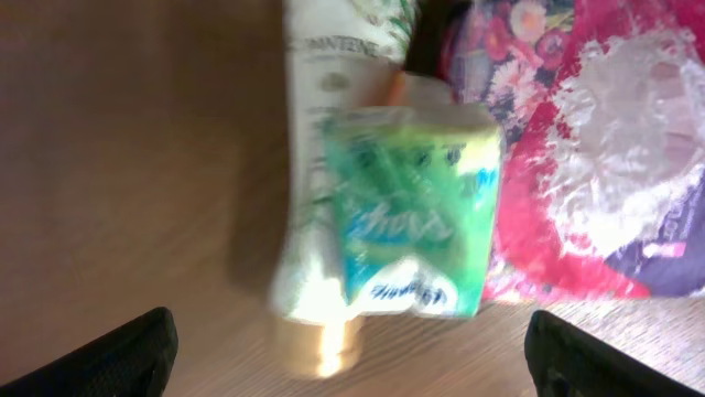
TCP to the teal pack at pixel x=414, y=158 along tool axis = 3.5 cm
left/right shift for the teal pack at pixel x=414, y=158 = 2.0 cm to the right
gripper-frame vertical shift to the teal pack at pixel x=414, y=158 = 3.6 cm up
